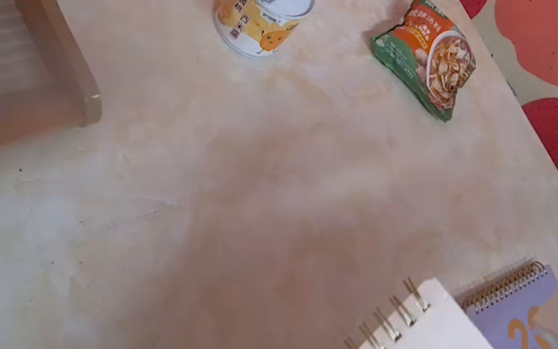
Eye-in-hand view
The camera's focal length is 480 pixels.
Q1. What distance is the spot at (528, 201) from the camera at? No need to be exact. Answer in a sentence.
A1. The spot at (528, 201) sits about 578 millimeters away.

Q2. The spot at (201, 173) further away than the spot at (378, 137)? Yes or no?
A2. no

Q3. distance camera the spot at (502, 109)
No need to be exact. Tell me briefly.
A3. About 624 millimeters from the camera.

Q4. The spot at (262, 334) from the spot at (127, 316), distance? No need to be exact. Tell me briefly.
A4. Approximately 94 millimeters.

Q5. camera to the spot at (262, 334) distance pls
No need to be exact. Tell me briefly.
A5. Close to 353 millimeters.

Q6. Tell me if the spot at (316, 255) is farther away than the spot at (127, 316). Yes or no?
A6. yes

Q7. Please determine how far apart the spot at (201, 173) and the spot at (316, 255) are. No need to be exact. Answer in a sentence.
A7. They're about 111 millimeters apart.

